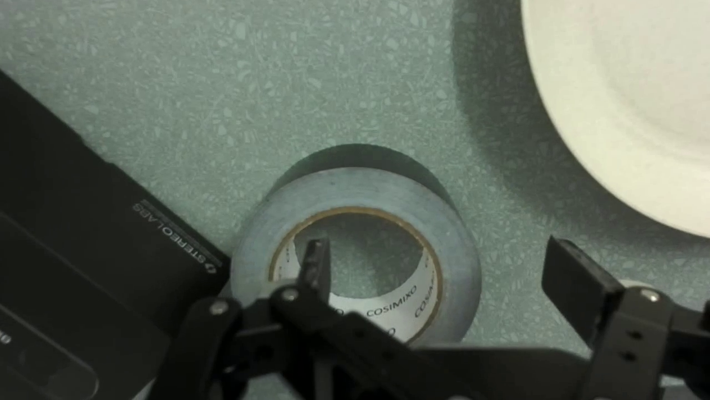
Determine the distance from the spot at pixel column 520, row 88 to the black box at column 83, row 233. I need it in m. 0.220 m
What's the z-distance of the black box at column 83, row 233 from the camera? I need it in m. 0.182 m
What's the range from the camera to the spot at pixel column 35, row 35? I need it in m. 0.209 m
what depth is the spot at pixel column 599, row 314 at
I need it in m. 0.125 m
